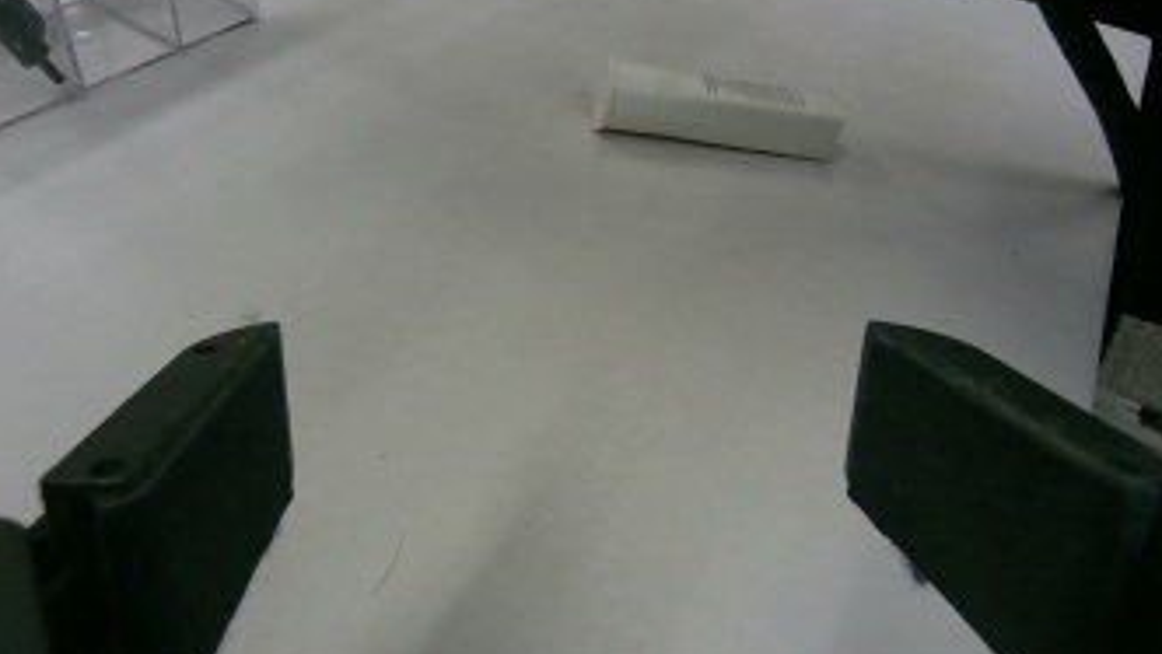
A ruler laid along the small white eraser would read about 8.8 cm.
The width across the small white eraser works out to 2.2 cm.
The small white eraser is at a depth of 26.6 cm.
